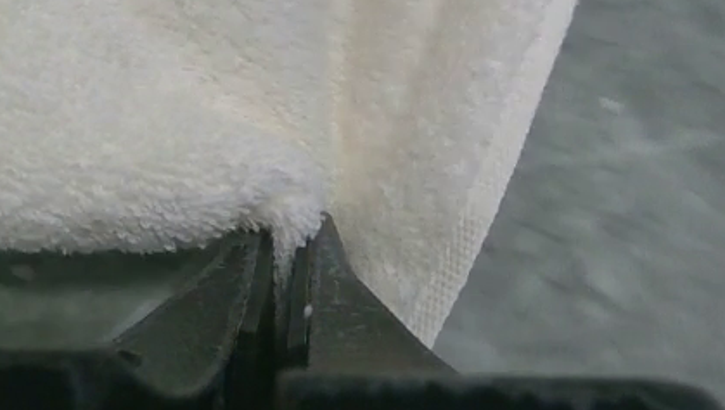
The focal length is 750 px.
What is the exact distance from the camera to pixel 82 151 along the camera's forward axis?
127 millimetres

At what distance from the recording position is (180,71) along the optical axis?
0.14 m

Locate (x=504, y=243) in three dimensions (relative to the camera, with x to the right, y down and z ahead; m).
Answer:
(0.036, 0.009, 0.192)

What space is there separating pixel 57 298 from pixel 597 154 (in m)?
0.14

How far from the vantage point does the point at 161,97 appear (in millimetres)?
134

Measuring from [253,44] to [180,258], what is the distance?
45 millimetres

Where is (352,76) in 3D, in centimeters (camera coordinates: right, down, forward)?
(-0.2, -2.7, 15.5)

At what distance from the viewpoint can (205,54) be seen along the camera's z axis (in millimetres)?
139

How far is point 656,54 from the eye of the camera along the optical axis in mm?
206

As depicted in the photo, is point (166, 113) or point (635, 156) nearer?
point (166, 113)

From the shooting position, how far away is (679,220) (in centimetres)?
22.1

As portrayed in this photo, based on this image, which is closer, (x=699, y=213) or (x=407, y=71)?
(x=407, y=71)

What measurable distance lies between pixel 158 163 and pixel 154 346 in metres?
0.06

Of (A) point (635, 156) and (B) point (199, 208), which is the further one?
(A) point (635, 156)

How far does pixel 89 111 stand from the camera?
0.421ft

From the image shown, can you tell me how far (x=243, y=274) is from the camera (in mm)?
108

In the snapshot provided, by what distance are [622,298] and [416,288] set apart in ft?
0.28

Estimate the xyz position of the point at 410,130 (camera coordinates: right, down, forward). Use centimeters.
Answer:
(1.0, -1.6, 15.6)

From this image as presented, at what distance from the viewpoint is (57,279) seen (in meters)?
0.14

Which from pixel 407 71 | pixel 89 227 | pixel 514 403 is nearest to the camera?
pixel 514 403

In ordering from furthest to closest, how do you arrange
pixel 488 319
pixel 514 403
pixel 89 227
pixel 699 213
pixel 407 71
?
pixel 699 213, pixel 488 319, pixel 407 71, pixel 89 227, pixel 514 403

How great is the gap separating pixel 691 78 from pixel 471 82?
0.09m
